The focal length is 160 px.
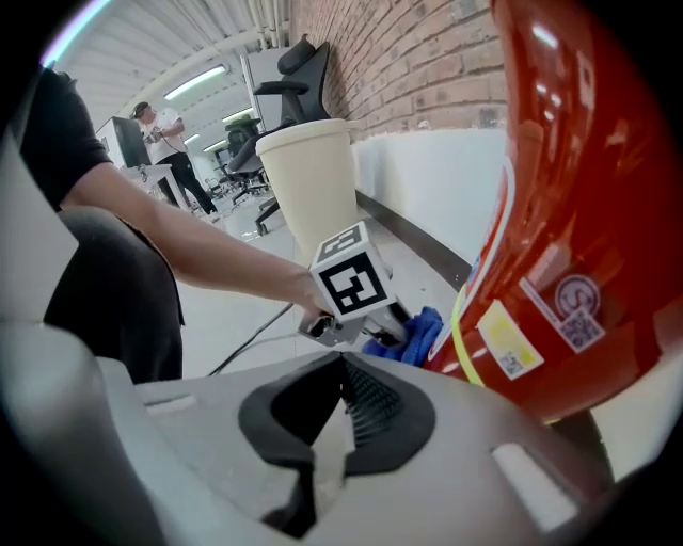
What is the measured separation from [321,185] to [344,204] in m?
0.10

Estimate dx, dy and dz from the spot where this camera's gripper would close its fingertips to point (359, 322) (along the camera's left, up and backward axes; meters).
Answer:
(-0.024, -0.001, -0.061)

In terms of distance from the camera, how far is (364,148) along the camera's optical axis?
662 mm

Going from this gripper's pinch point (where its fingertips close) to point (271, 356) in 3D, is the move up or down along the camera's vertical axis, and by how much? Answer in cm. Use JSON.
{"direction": "down", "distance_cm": 12.7}

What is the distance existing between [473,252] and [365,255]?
0.28 metres

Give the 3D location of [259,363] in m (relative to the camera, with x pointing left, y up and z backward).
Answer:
(0.177, -0.194, -0.294)

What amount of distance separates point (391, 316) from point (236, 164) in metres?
0.95

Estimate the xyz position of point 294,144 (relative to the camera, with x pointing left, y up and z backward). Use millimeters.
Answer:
(129, 337, -349)

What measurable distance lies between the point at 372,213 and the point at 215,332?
30.23 inches

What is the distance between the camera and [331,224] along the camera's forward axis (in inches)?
20.61

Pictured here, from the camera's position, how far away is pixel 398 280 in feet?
1.33

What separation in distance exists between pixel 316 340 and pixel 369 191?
714mm

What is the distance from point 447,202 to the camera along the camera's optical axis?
31.4 centimetres

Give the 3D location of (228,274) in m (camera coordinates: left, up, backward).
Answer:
(0.131, -0.003, -0.162)

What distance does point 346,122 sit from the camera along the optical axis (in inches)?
13.91

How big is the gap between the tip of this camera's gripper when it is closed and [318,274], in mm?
71

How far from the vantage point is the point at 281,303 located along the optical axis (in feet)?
1.37

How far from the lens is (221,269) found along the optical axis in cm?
15.6

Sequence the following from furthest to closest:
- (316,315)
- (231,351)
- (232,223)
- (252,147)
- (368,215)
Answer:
1. (232,223)
2. (368,215)
3. (252,147)
4. (231,351)
5. (316,315)

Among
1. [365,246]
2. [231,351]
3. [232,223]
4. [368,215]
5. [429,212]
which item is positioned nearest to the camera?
[365,246]

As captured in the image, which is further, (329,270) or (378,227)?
(378,227)

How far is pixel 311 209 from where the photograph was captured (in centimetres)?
47.5

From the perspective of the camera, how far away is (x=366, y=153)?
65.3cm

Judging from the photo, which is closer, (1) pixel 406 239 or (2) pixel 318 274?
(2) pixel 318 274

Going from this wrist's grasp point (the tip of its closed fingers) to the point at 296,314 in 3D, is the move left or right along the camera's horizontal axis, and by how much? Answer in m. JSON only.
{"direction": "left", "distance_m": 0.108}

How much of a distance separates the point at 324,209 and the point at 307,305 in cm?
36.7

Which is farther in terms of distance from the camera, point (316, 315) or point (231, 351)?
point (231, 351)
